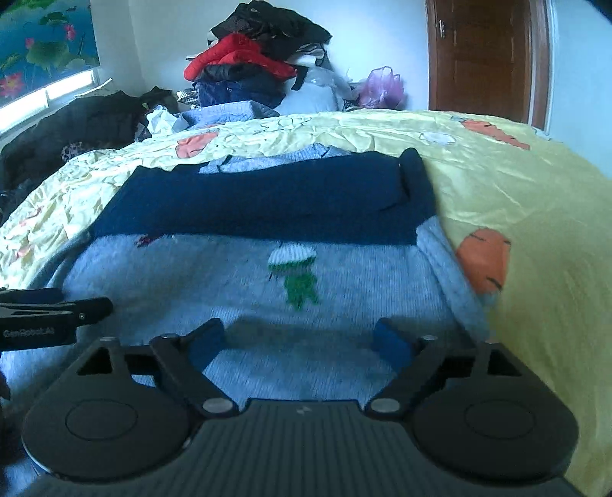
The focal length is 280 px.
Which is more close to camera, pixel (x=402, y=50) or pixel (x=389, y=271)?
Pixel (x=389, y=271).
Quick one: depth of pixel (x=158, y=117)?
28.9in.
I want to know how far pixel (x=327, y=269) is from pixel (x=402, y=50).
87.2in.
Depth to pixel (x=393, y=36), please.
61.4in.
Distance from camera: which is greater, pixel (x=424, y=247) or pixel (x=407, y=107)?
Pixel (x=407, y=107).
Find the distance between pixel (x=327, y=269) and the camera.
7.5in.
Roughly how far is pixel (x=407, y=107) from pixel (x=393, y=36) in the actual scene?
23.3in.
